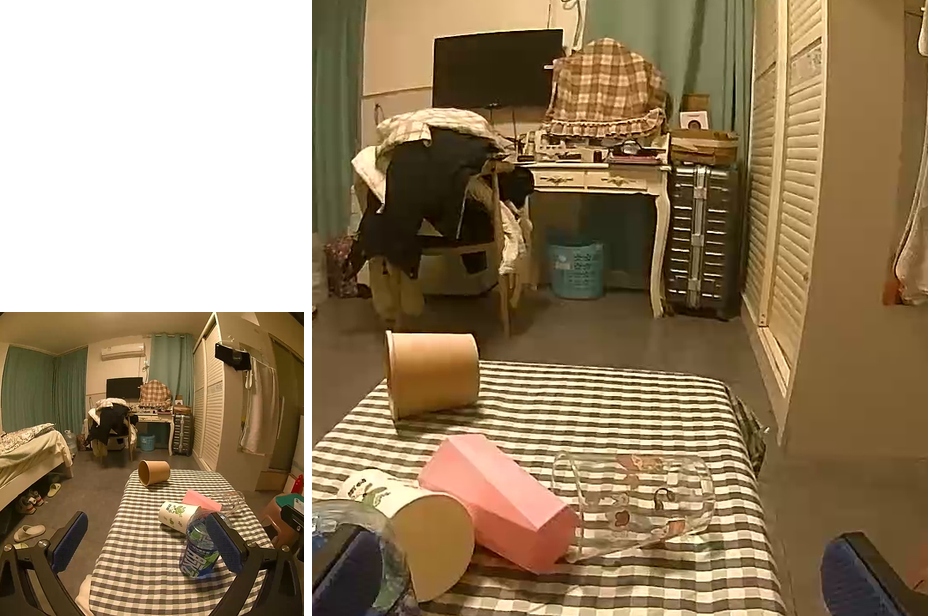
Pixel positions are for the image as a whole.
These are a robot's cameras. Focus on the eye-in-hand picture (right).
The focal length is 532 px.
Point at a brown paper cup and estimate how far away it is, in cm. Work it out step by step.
Location: (431, 373)
Edges: (433, 333), (433, 413)
Span in the image = 413 − 333 = 80 px
Actual span ≈ 7.8 cm
Distance = focal length × actual span ÷ span in the image = 532 × 7.8 ÷ 80 = 51.9 cm
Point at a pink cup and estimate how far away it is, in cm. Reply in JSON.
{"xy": [510, 503], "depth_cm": 31.1}
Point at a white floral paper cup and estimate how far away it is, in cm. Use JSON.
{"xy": [424, 533], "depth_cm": 28.2}
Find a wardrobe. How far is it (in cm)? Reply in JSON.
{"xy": [845, 146], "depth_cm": 106.5}
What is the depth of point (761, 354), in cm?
189.9
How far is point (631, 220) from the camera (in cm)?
262.2
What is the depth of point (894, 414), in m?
1.320
